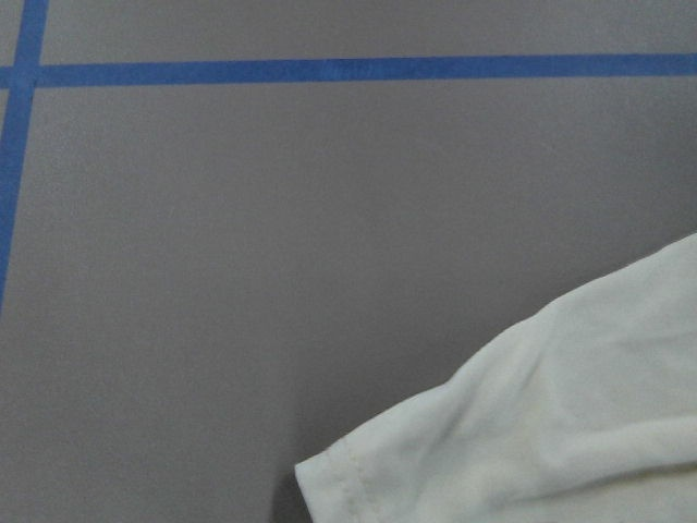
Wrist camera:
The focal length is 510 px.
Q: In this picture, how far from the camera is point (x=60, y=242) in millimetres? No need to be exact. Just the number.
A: 179
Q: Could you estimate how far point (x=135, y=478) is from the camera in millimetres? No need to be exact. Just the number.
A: 161
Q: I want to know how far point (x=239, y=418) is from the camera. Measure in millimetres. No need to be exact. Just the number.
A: 165
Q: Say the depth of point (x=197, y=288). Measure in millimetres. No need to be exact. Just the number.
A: 175
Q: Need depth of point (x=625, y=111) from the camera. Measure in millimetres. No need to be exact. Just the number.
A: 191
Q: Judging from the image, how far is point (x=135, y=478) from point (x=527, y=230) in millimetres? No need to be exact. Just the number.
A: 155
